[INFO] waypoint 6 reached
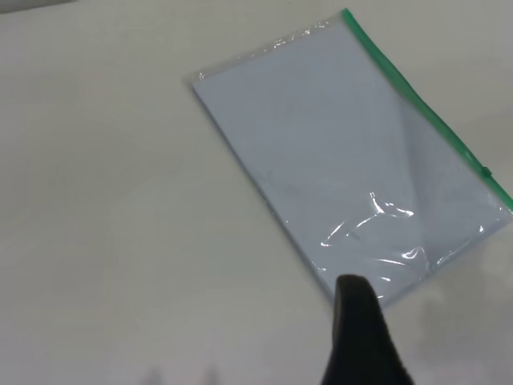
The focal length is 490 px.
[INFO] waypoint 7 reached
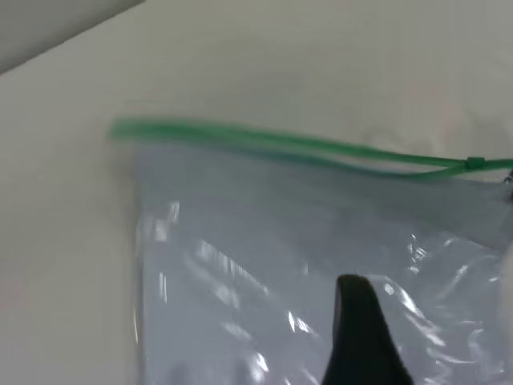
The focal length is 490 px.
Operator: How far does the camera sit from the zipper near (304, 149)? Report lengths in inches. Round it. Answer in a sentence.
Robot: In camera coordinates, the zipper near (304, 149) has a depth of 18 inches.
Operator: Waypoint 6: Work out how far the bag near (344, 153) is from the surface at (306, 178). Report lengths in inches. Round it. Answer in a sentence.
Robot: The bag near (344, 153) and the surface at (306, 178) sit about 2 inches from each other.
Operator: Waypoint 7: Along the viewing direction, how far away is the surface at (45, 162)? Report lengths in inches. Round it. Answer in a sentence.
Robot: From the lens, the surface at (45, 162) is about 17 inches away.
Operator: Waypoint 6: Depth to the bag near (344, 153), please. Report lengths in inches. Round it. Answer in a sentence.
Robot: Seen from the camera, the bag near (344, 153) lies at a depth of 21 inches.
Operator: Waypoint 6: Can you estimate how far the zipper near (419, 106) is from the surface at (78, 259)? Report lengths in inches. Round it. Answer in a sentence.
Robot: Taking depth into account, the surface at (78, 259) and the zipper near (419, 106) are 16 inches apart.
